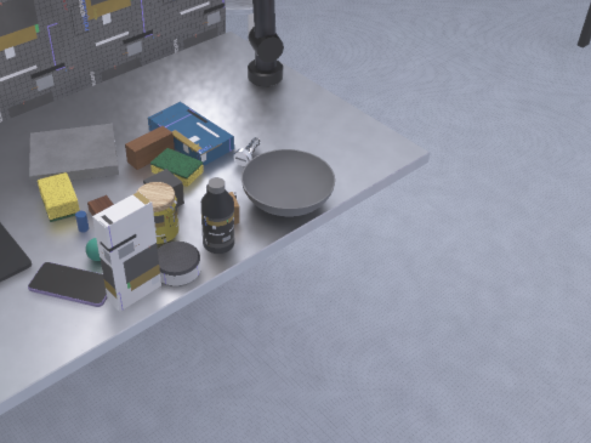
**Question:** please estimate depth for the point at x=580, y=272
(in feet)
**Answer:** 8.6 feet

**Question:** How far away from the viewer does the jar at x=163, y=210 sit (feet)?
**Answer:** 4.4 feet

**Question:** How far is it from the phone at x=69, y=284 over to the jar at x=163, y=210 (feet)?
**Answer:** 0.7 feet

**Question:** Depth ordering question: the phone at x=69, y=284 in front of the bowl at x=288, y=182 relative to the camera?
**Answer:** yes

